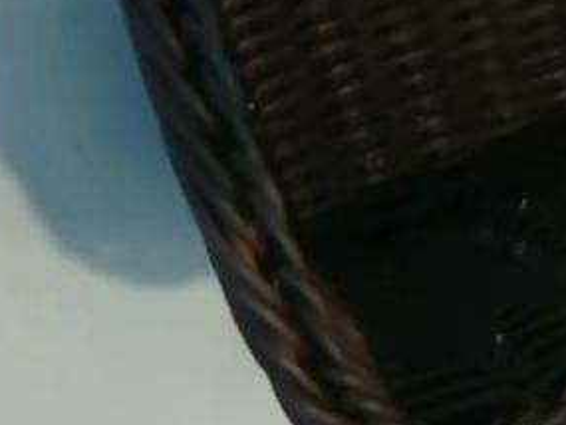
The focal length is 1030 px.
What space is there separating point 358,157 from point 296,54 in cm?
3.5

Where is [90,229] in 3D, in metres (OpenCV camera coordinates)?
(-0.055, 0.005, 0.294)

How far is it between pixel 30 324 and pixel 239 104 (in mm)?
119

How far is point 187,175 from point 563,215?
13.6cm

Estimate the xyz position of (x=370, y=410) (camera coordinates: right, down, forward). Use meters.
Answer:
(0.018, 0.041, 0.216)

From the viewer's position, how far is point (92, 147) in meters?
0.29

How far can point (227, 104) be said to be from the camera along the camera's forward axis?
201 mm

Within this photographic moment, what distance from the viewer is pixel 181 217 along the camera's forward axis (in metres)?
0.30

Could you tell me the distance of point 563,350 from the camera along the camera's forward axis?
24.4 cm

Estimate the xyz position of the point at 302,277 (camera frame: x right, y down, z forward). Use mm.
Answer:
(4, 13, 211)

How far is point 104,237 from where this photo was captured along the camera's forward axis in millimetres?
296

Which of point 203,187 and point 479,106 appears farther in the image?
point 479,106

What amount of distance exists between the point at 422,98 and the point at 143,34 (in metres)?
0.13

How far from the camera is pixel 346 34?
298 mm

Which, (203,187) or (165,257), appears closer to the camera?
(203,187)

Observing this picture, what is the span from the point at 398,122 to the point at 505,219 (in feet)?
0.14

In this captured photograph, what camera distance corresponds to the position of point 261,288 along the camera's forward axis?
208mm

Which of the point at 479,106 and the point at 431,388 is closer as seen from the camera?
the point at 431,388

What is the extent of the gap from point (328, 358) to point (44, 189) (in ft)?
0.37

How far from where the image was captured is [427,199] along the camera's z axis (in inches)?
12.24

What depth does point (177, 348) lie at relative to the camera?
30.6 cm
